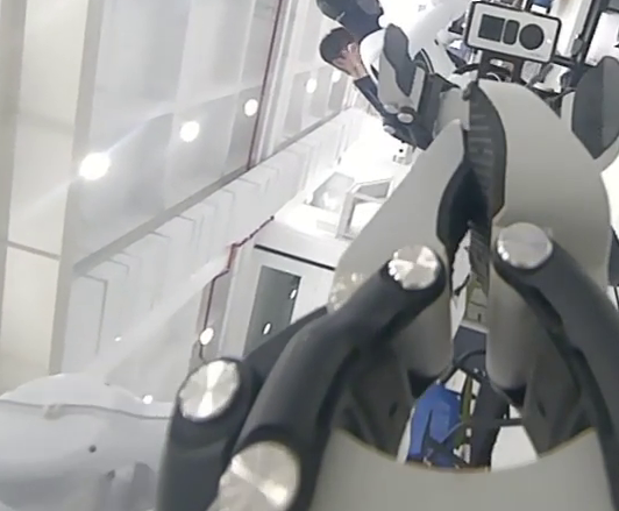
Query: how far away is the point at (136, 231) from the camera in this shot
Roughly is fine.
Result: Approximately 513 centimeters.
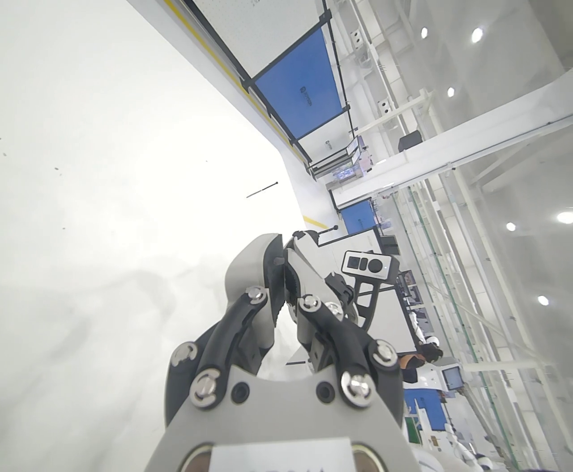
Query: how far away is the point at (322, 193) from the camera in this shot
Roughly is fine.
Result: Approximately 334 centimeters.
